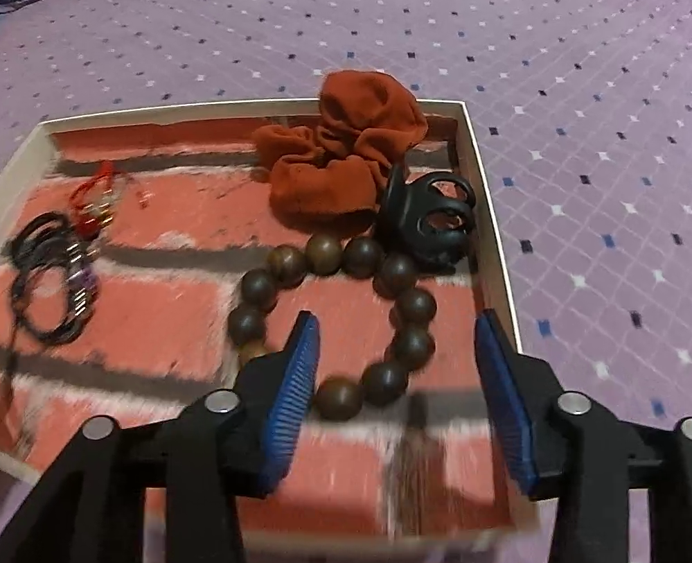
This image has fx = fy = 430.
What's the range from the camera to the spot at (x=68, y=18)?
approx. 21.1in
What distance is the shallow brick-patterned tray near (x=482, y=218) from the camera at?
approx. 8.1in
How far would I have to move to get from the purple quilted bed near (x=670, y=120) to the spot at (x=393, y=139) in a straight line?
approx. 10.5in
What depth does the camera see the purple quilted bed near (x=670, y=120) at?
approx. 10.8in
